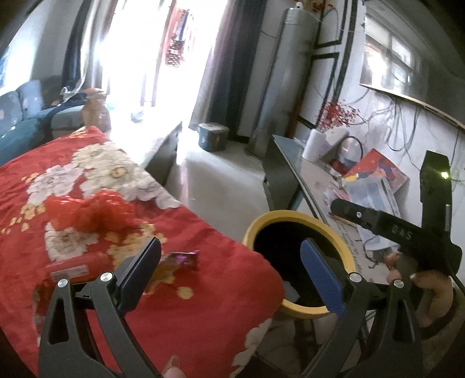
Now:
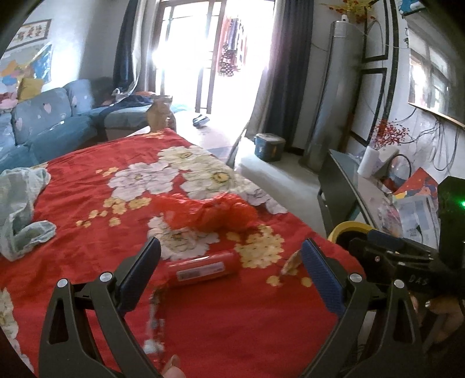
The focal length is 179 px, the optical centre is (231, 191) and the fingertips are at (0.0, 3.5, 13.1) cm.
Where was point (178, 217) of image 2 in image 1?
[61, 219]
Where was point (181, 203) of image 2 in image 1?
[63, 204]
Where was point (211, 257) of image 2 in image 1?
[78, 259]
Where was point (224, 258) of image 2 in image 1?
[91, 261]
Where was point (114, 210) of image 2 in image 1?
[25, 216]
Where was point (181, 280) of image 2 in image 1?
[55, 281]
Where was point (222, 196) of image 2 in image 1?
[98, 194]
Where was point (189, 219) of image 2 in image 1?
[69, 220]
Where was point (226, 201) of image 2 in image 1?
[99, 199]
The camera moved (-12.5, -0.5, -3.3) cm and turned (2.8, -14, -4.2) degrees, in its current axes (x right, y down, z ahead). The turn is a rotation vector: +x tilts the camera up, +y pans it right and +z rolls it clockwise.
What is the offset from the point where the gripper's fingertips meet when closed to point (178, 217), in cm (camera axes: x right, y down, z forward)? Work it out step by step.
Same point in image 1: (61, 219)
Lens distortion: too large to triangulate
Depth ≈ 25.1 cm
Right of the camera ≈ -7.8 cm
Down from the camera ≈ 3.8 cm
Offset = (right, down, depth) − fingertips = (-7.8, 3.8, 25.1) − (0.0, 3.5, 13.1) = (-7.8, 0.3, 12.0) cm
Between the fingers? no
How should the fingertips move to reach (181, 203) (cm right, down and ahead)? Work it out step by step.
Same point in image 1: (63, 204)
Lens distortion: too large to triangulate
Depth ≈ 26.0 cm
Right of the camera ≈ -7.5 cm
Down from the camera ≈ 1.9 cm
Offset = (right, down, depth) − fingertips = (-7.5, 1.9, 26.0) − (0.0, 3.5, 13.1) = (-7.5, -1.6, 12.9) cm
Between the fingers? no
